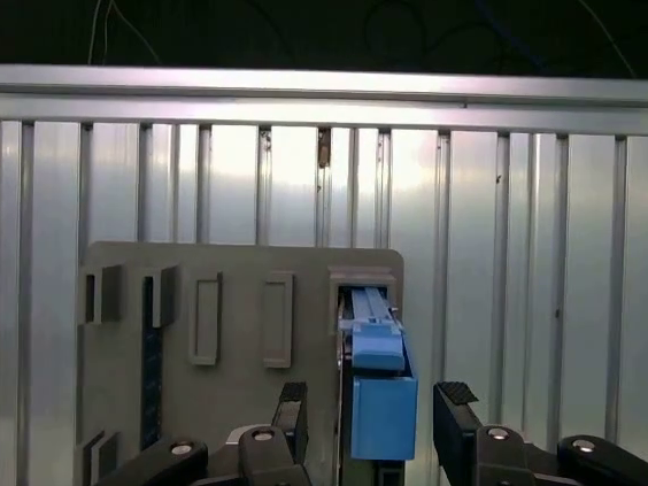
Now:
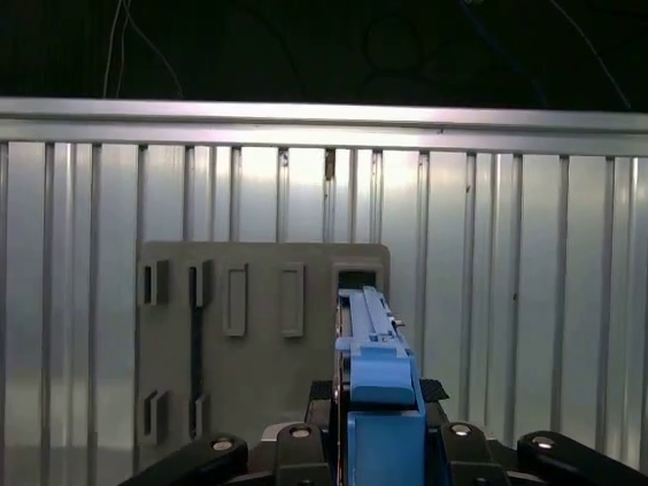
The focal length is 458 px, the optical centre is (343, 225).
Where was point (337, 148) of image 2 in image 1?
[333, 127]
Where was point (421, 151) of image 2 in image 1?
[439, 130]
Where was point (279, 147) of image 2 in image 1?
[260, 126]
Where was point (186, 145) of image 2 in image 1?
[142, 123]
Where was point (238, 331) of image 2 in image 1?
[208, 359]
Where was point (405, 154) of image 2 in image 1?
[419, 134]
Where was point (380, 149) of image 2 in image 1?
[389, 129]
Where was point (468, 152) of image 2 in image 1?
[499, 131]
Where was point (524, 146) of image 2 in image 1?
[570, 124]
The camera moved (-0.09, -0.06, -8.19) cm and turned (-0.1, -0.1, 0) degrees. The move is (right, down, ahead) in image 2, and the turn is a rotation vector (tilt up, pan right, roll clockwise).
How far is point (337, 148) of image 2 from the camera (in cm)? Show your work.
Same point in image 1: (333, 127)
Lens distortion: small
Without the rotation = (333, 127) rotated by (0.1, 0.1, 0) degrees = (334, 126)
Parallax in y = 126 - 148 = -22 px
Pixels from centre = 126 - 225 = -99 px
Depth = (focal length * move down - pixels from centre * move ahead) / parallax = (458 * (-0.06) - (-99) * (-8.19)) / (-22) = (-27.48 - 810.81) / (-22) = -838.29 / (-22) = 38.1 cm
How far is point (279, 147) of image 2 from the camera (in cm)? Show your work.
Same point in image 1: (260, 126)
Lens distortion: small
Without the rotation = (260, 126) rotated by (0.1, 0.1, 0) degrees = (261, 125)
Parallax in y = 125 - 147 = -22 px
Pixels from centre = 125 - 225 = -100 px
Depth = (focal length * move down - pixels from centre * move ahead) / parallax = (458 * (-0.06) - (-100) * (-8.19)) / (-22) = (-27.48 - 819) / (-22) = -846.48 / (-22) = 38.5 cm
